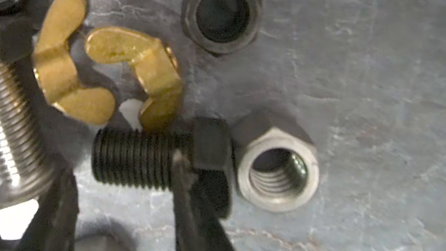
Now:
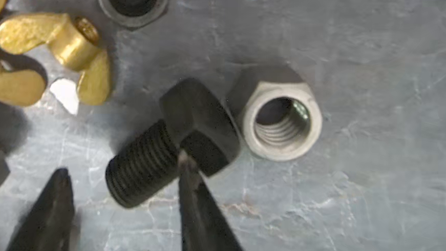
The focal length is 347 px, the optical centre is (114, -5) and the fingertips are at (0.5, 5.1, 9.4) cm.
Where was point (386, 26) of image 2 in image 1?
out of view
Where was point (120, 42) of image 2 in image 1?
[195, 66]
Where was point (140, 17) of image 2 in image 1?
[227, 43]
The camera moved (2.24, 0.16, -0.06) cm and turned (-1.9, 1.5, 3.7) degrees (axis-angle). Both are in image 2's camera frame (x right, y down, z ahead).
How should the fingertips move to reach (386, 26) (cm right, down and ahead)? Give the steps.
Match in image 1: out of view, so can't triangulate
Depth by eye ≈ 10.8 cm
Right of the camera = (x - centre x) * depth / focal length = (386 - 114) * 10.8 / 347 = 8.5 cm
Down from the camera = (y - centre y) * depth / focal length = (26 - (-5)) * 10.8 / 347 = 1.0 cm
Offset = (right, down, depth) - fingertips = (8.5, 1.0, 10.8) - (0.5, 5.1, 9.4) = (8.0, -4.1, 1.4) cm
Would the fingertips close on that exact spot? no
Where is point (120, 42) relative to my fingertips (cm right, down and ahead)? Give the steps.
Match in image 1: (195, 66)
Lens distortion: small
Corrected for the turn = (195, 66) rotated by (1.9, -1.5, -3.7) degrees = (189, 49)
Disparity in x = 189 - 120 = 69 px
Pixels from centre = 189 - 114 = 75 px
Depth = (focal length * move right - pixels from centre * move ahead) / disparity = (347 * 2.24 - 75 * (-0.06)) / 69 = (777.28 - (-4.5)) / 69 = 781.78 / 69 = 11.3 cm
Right of the camera = (x - centre x) * depth / focal length = (120 - 114) * 11.3 / 347 = 0.2 cm
Down from the camera = (y - centre y) * depth / focal length = (42 - (-5)) * 11.3 / 347 = 1.5 cm
Offset = (right, down, depth) - fingertips = (0.2, 1.5, 11.3) - (0.5, 5.1, 9.4) = (-0.3, -3.6, 1.9) cm
Would the fingertips close on that exact spot? no
